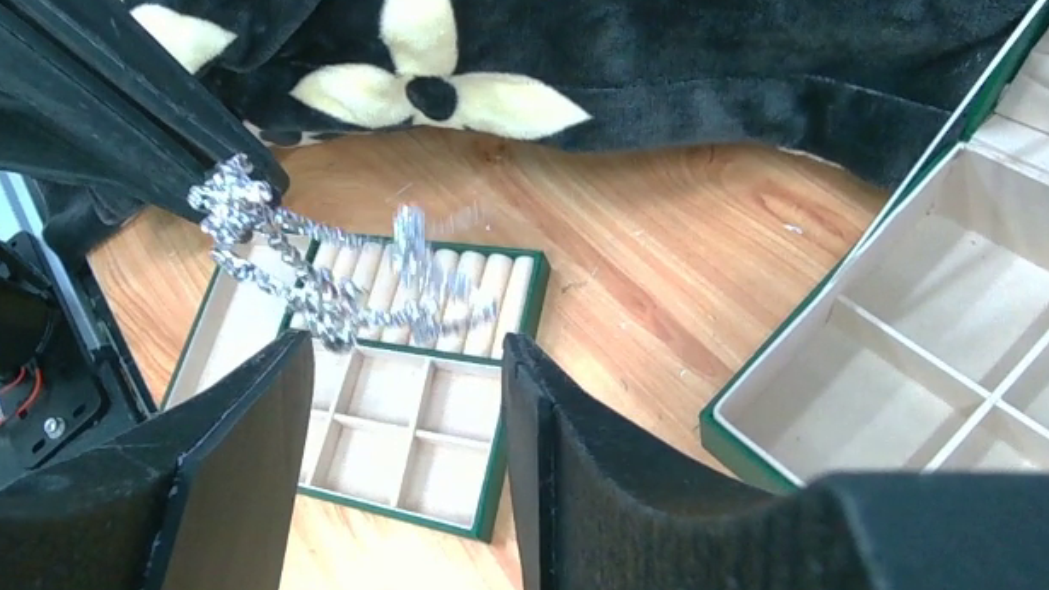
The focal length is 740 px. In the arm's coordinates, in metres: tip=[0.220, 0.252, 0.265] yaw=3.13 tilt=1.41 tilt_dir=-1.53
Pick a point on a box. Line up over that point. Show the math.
Box: pixel (962, 358)
Spot straight below the gripper: (402, 352)
Offset right in the image ≈ 0.183 m
Offset up in the image ≈ 0.069 m
Image right, in the arm's axes = (cos(yaw), sin(yaw)) = (cos(3.13), sin(3.13)) = (-1.000, 0.012)
Image up, in the arm's axes = (-sin(yaw), cos(yaw)) = (-0.012, -1.000)
Move = offset right · image right + offset up · image up = 0.183 · (-1.000, 0.012) + 0.069 · (-0.012, -1.000) = (-0.184, -0.067) m
New position = tip + move = (0.220, 0.252) + (-0.184, -0.067) = (0.036, 0.185) m
Length of the move = √((-0.184)² + (-0.067)²) = 0.196 m
Lined up to begin with (within 0.02 m)? 0.196 ≥ 0.02, so no
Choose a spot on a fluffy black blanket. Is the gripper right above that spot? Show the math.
Fluffy black blanket: pixel (575, 0)
Spot straight below the gripper: (402, 352)
Offset right in the image ≈ 0.040 m
Offset up in the image ≈ 0.218 m
Image right, in the arm's axes = (cos(yaw), sin(yaw)) = (cos(3.13), sin(3.13)) = (-1.000, 0.012)
Image up, in the arm's axes = (-sin(yaw), cos(yaw)) = (-0.012, -1.000)
Move = offset right · image right + offset up · image up = 0.040 · (-1.000, 0.012) + 0.218 · (-0.012, -1.000) = (-0.043, -0.218) m
New position = tip + move = (0.220, 0.252) + (-0.043, -0.218) = (0.177, 0.034) m
Length of the move = √((-0.043)² + (-0.218)²) = 0.222 m
Lined up (within 0.02 m)? 0.222 ≥ 0.02, so no
